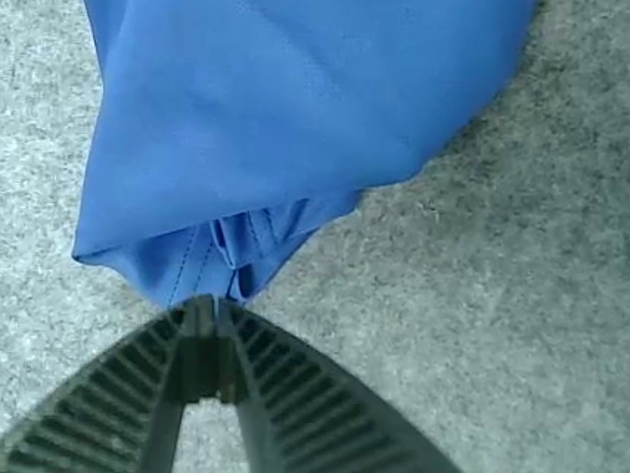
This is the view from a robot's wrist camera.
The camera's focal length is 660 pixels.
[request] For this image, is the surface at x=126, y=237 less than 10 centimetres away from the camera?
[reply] nope
